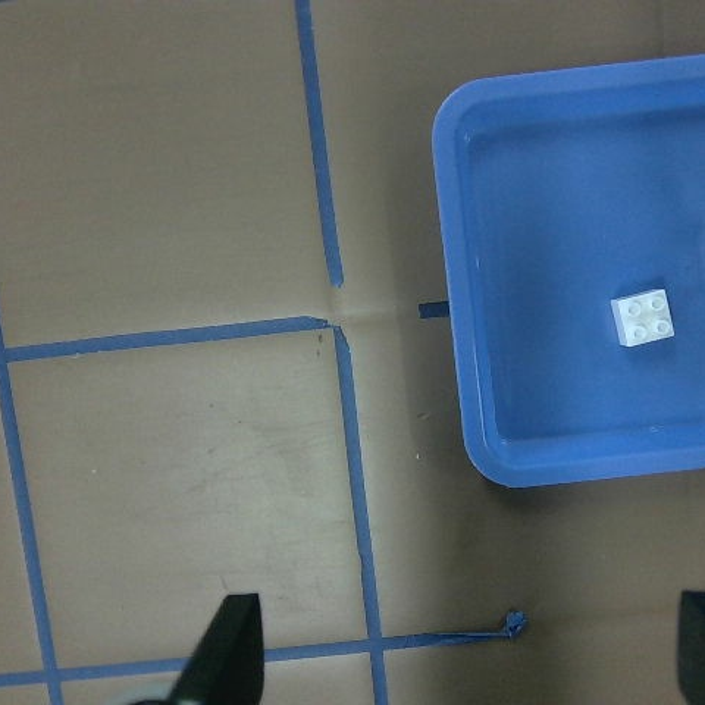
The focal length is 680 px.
As shown by the wrist cam, the gripper reaches the white block at pixel (641, 315) in aim by moving up.
Measured sideways from the fingers, the position of the white block at pixel (641, 315) is 0.13m right.
The fingertips would draw level with the white block at pixel (641, 315) after a forward move of 0.31m.
